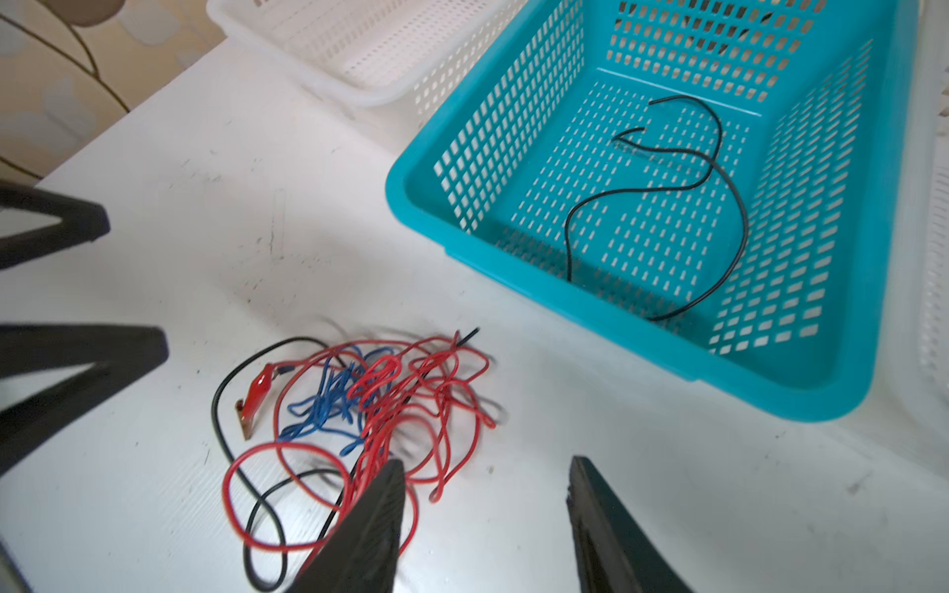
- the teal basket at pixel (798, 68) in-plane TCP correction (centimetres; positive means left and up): [-28.4, +12.1]
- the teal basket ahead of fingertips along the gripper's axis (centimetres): 29.2
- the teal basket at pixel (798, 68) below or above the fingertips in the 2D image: above
